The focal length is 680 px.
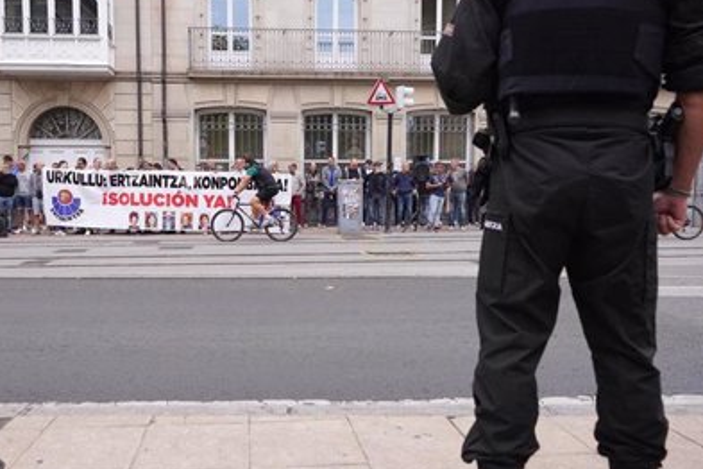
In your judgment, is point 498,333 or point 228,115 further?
point 228,115

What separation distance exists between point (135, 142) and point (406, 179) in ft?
26.7

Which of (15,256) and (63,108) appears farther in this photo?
(63,108)

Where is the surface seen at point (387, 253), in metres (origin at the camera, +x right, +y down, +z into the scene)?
(0.58, 0.32, 11.57)

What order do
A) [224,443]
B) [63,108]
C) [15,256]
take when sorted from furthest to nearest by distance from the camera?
[63,108], [15,256], [224,443]

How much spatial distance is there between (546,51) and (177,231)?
1476 cm

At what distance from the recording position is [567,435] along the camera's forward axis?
11.3ft

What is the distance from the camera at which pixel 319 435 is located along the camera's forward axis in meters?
3.33

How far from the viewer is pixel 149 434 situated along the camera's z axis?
3288mm

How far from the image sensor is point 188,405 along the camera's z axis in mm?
3800

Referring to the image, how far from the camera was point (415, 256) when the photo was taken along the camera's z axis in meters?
11.0

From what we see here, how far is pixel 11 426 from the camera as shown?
10.9 feet

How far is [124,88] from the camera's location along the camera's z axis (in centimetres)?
1941

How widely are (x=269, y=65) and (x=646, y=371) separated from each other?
19.0 meters

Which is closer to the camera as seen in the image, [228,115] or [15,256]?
[15,256]

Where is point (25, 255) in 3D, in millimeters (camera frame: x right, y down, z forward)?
(-5483, 345, 10929)

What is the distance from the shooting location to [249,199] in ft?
52.6

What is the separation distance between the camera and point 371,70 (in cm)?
2079

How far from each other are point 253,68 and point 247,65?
1.02ft

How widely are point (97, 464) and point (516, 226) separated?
81.8 inches

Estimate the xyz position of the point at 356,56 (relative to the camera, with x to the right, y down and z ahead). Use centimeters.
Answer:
(11, -544, 2088)

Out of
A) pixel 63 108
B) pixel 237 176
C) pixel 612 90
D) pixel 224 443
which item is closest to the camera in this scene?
pixel 612 90

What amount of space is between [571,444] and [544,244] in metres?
1.53
